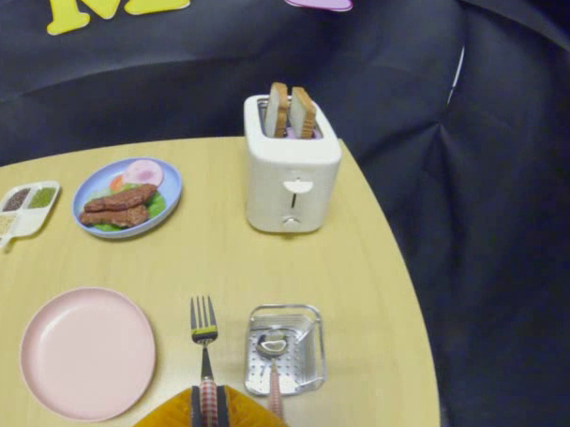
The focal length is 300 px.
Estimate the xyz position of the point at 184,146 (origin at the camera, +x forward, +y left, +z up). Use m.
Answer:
(0.642, 0.217, 0.180)

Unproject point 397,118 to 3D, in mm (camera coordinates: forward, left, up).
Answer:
(801, -341, 326)

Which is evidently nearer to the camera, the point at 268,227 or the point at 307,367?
the point at 307,367

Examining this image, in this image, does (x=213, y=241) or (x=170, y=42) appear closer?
(x=213, y=241)

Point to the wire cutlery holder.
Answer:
[293, 354]

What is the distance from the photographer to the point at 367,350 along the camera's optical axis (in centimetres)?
35.1

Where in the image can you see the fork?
(203, 333)

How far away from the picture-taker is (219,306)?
38.1 cm

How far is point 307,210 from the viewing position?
441 millimetres

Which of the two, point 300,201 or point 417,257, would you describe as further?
point 417,257

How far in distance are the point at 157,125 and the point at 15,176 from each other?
401mm

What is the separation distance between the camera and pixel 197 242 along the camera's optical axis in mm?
458

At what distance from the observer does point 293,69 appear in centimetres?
68.7

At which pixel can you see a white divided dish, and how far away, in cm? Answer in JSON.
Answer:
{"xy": [23, 209], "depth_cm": 42.8}

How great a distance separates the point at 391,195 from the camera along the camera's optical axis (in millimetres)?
999

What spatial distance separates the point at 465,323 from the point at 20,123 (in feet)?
4.796

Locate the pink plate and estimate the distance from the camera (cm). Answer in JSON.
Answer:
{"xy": [88, 351], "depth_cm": 29.0}

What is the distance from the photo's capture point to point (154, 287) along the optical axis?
1.271 ft

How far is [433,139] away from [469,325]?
2.128ft

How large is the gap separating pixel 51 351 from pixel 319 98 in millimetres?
853

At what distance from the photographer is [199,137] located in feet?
2.529

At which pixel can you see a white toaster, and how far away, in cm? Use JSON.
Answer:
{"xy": [292, 169], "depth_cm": 38.0}
